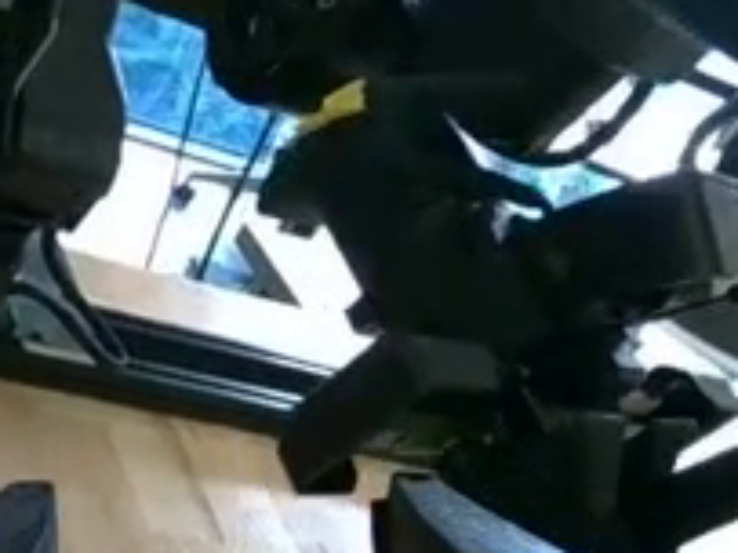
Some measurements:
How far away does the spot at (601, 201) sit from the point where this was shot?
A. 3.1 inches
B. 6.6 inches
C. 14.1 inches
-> C.
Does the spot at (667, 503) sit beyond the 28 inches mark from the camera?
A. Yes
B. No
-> B.
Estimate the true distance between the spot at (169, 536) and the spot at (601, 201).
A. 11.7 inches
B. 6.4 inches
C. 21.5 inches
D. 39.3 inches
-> A.
